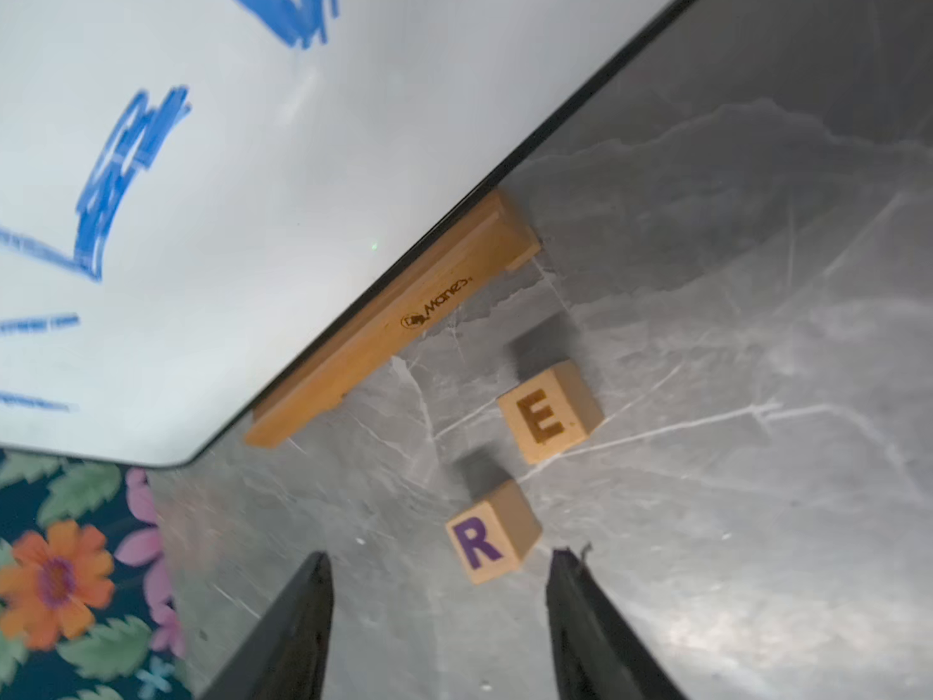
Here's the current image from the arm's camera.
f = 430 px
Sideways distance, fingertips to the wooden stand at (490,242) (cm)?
Right: 2.4cm.
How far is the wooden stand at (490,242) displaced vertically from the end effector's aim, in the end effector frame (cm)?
Up: 4.6cm.
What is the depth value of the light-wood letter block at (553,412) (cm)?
16.6cm.
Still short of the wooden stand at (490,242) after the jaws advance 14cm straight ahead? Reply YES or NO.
NO.
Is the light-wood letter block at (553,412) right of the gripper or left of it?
Right.
